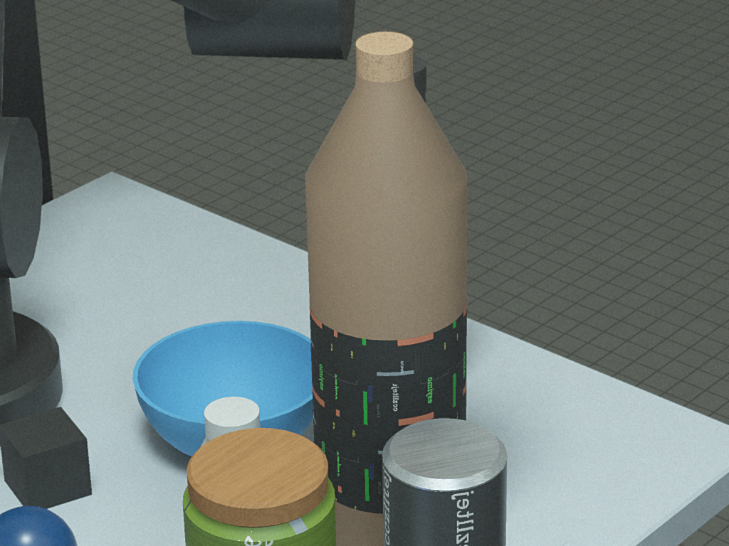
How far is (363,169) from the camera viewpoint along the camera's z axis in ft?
4.029

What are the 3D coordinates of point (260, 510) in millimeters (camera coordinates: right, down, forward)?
(-52, 118, 1160)

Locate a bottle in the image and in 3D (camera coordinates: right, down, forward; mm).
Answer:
(383,279), at (10, 4, 1246)

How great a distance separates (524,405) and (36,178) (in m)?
0.341

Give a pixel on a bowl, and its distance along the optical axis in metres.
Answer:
(225,372), 1.493 metres

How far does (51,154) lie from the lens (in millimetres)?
3707

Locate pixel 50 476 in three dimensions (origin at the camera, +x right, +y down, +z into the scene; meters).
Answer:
(-0.187, 0.122, 1.391)

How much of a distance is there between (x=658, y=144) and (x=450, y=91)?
1.270ft

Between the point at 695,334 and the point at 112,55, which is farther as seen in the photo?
the point at 112,55

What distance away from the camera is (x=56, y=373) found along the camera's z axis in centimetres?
148.7

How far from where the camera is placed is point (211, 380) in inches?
58.68

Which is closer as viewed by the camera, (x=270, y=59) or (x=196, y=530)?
(x=196, y=530)

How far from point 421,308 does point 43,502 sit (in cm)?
28.8

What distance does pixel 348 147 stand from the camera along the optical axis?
1233 mm

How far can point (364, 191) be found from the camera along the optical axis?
122.8 centimetres

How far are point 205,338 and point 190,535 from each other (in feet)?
1.027

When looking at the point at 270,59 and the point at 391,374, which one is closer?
the point at 391,374

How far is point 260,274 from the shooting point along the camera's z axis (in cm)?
164.6

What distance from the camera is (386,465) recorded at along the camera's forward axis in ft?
4.017
